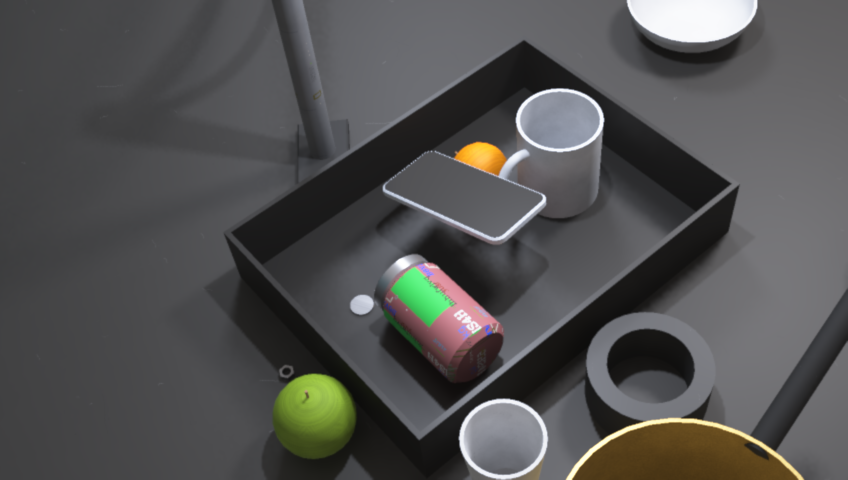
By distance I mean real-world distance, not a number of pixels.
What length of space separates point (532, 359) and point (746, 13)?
54.9cm

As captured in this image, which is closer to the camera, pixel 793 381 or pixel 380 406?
pixel 793 381

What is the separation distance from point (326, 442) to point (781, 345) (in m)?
0.430

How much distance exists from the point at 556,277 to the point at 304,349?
0.847 feet

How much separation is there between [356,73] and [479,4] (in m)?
0.187

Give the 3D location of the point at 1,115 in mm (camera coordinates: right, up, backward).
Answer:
(-508, 150, -1246)

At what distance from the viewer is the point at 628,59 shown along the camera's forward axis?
3.984 feet

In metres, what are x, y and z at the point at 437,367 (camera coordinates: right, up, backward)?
(0.012, -0.116, -0.941)

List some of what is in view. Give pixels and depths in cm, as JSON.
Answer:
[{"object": "bowl", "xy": [692, 22], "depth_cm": 123.8}, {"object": "phone", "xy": [465, 197], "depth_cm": 100.2}]

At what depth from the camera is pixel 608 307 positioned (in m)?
0.956

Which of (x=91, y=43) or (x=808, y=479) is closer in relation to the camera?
(x=808, y=479)

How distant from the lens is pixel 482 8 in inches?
50.86

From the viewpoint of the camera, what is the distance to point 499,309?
101.2 cm

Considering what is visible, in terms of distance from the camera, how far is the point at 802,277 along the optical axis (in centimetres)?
100.9

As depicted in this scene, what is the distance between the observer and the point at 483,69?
1123 millimetres

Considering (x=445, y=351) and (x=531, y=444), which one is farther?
(x=445, y=351)

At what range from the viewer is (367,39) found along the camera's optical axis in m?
1.275

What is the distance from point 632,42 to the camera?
123.1 cm
